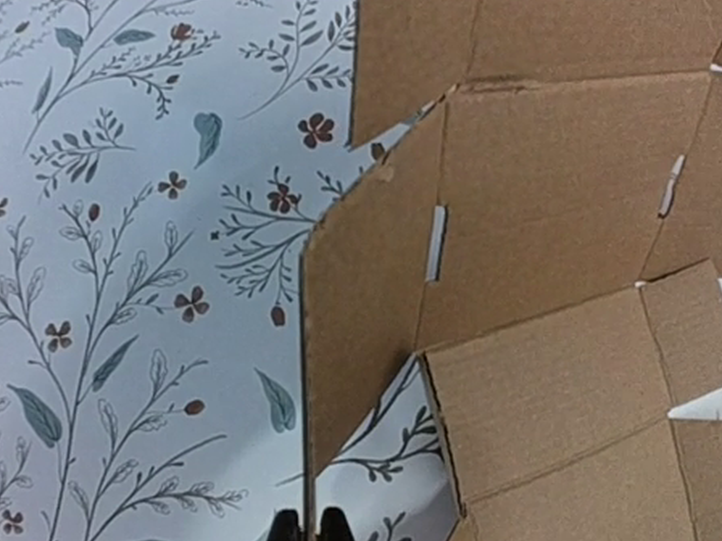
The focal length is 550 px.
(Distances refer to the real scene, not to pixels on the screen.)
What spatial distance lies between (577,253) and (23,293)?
23.0 centimetres

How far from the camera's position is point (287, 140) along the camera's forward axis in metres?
0.24

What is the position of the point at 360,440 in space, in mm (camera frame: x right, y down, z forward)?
(0, 65, 203)

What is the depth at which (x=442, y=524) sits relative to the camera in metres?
0.20

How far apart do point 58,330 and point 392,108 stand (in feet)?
0.59

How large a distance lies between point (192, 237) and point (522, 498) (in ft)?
0.55

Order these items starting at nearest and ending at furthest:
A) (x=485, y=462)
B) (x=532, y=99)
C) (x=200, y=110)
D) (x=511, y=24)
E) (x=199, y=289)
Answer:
(x=511, y=24) → (x=532, y=99) → (x=485, y=462) → (x=199, y=289) → (x=200, y=110)

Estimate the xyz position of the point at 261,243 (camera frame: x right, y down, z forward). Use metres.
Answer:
(-0.041, -0.011, 0.223)

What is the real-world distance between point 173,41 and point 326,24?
78 mm

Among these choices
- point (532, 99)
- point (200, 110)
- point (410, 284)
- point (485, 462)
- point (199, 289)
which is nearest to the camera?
point (532, 99)

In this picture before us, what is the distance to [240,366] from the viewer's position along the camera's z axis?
21.0cm

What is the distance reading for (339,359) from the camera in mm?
131

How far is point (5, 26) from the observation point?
0.831 ft

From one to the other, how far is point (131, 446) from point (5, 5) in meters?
0.27

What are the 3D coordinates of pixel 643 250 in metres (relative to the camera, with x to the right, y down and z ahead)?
(0.113, -0.007, 0.200)

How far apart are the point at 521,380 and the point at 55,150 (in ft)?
0.76

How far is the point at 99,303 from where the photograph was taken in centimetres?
21.4

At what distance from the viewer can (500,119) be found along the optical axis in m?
0.13

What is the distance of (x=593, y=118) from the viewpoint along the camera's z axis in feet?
0.47

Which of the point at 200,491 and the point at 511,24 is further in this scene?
the point at 200,491

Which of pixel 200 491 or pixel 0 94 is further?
pixel 0 94

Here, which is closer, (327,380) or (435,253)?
(327,380)

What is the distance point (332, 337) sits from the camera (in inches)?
4.74
